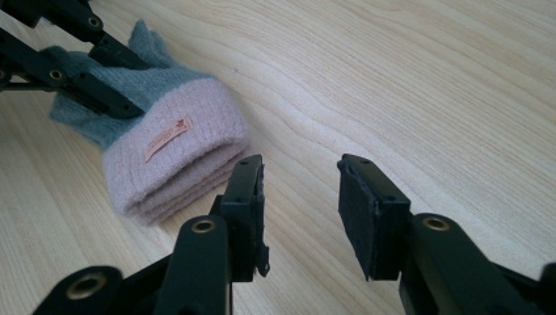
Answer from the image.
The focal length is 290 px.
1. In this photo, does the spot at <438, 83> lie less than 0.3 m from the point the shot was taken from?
yes
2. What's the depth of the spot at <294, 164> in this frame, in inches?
6.9 in
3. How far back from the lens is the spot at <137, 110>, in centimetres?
17.1 cm
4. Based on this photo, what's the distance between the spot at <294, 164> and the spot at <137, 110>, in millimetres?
101 mm
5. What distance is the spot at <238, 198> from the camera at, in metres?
0.073 m
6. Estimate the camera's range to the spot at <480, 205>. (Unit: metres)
0.153 m
